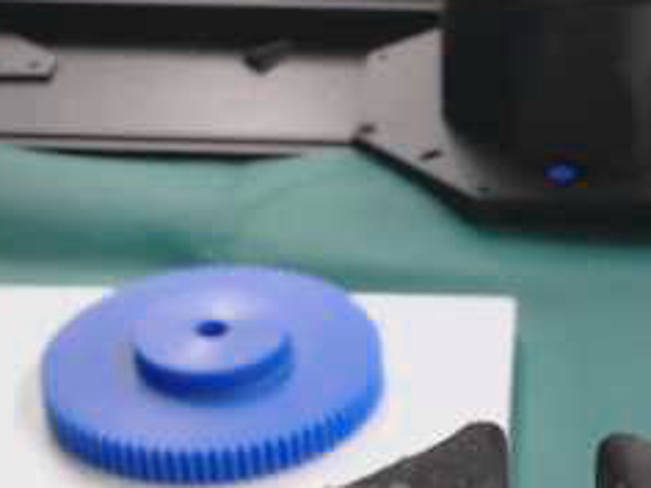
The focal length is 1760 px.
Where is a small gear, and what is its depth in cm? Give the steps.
Position in the image: (216, 373)
Endpoints: (42, 376), (382, 376)
Span in pixels = 382 - 42 = 340 px
Real span ≈ 13.3 cm
Depth = focal length · real span / span in pixels = 1760 · 13.3 / 340 = 68.8 cm
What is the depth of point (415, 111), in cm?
90.6
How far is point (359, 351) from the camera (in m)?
0.71
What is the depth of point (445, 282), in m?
0.79
